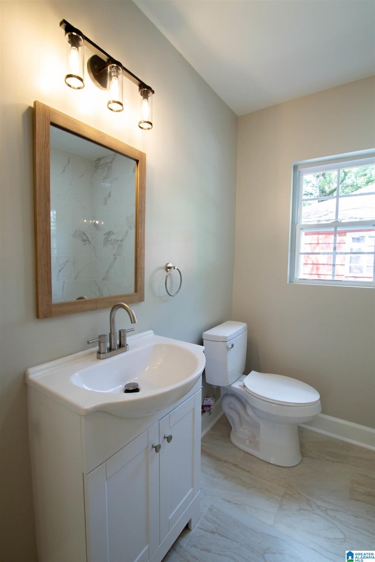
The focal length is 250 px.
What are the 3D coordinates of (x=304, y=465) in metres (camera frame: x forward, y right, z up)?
(1.69, 0.78, -1.23)

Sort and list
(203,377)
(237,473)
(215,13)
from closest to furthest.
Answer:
(215,13) < (237,473) < (203,377)

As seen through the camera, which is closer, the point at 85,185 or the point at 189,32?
the point at 85,185

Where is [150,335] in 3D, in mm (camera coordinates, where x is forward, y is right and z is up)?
(1379, -202, -294)

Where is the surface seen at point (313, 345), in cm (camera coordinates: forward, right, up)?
(203, 100, -51)

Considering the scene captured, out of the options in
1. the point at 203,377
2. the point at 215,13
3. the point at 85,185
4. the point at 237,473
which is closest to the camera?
the point at 85,185

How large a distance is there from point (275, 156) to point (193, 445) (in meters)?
2.14

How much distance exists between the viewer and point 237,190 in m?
2.30

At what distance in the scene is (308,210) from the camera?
2107mm

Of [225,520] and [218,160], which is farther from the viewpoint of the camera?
[218,160]

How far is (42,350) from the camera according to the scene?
93 centimetres

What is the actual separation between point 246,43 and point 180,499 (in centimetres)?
242

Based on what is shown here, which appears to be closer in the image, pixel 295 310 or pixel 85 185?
pixel 85 185

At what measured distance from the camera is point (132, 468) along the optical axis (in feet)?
2.92

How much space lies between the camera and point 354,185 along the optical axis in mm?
1938

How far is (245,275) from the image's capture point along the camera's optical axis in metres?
2.30

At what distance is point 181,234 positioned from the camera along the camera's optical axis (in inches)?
63.9

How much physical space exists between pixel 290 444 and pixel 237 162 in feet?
7.34

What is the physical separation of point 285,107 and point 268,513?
274cm

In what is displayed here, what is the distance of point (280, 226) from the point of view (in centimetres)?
211

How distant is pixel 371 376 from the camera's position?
6.00 feet

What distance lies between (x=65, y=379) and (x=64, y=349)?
0.53 ft

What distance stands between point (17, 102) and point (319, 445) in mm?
2594
